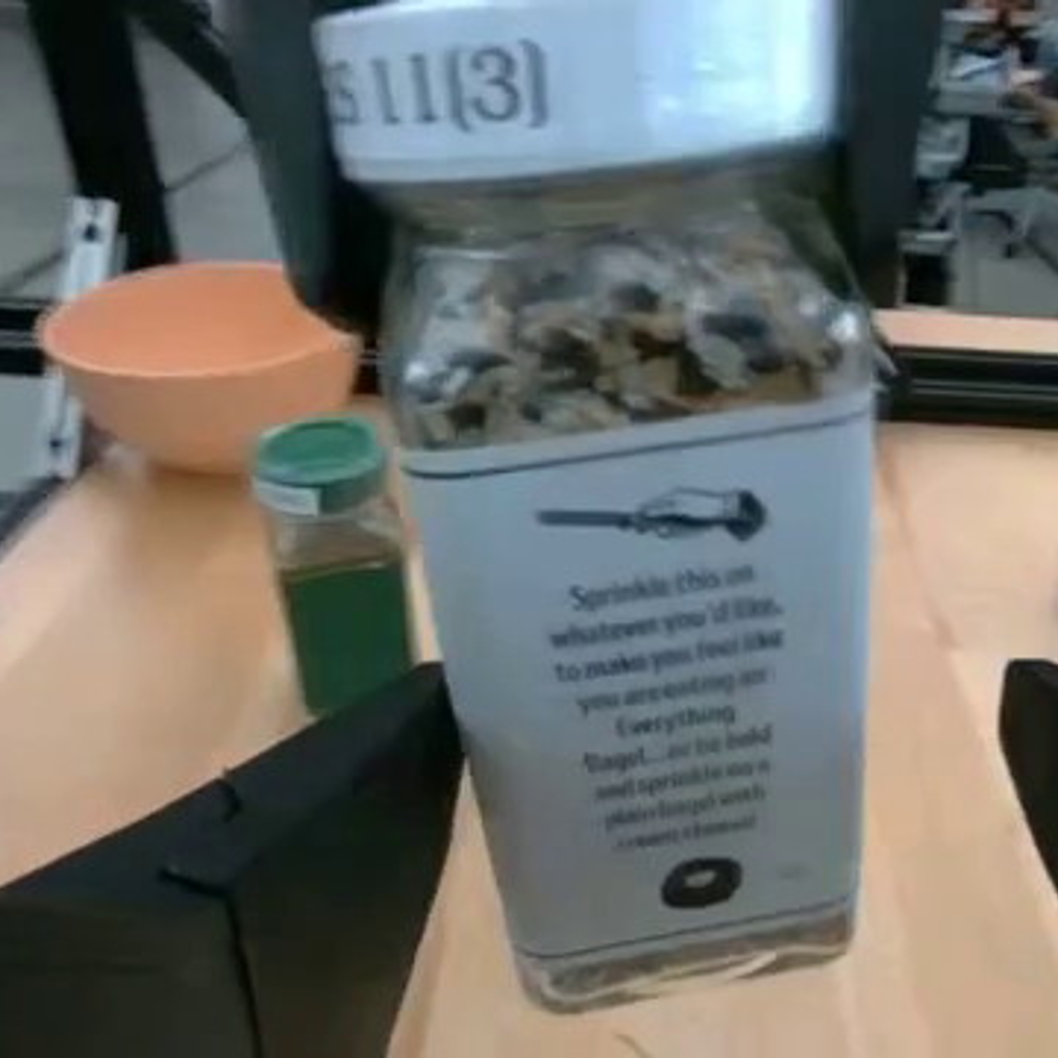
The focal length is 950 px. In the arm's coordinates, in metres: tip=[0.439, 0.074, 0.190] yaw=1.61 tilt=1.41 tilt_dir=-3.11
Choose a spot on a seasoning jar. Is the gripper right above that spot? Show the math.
Seasoning jar: at (630, 354)
Spot straight below the gripper: (731, 694)
Gap right in the image ≈ -0.012 m
Gap up in the image ≈ -0.009 m, after correcting for the viewing angle (in raw pixels, the point is above the landing spot)
Image right, in the arm's axes = (cos(yaw), sin(yaw)) = (cos(1.61), sin(1.61)) = (-0.039, 0.999)
Image up, in the arm's axes = (-sin(yaw), cos(yaw)) = (-0.999, -0.039)
Move = gap right * image right + gap up * image up = -0.012 * (-0.039, 0.999) + (-0.009) * (-0.999, -0.039) = (0.009, -0.012) m
New position = tip + move = (0.439, 0.074) + (0.009, -0.012) = (0.448, 0.062) m
Distance to move = sqrt(0.009^2 + (-0.012)^2) = 0.015 m
Lined up (within 0.02 m)? 0.015 < 0.02, so yes
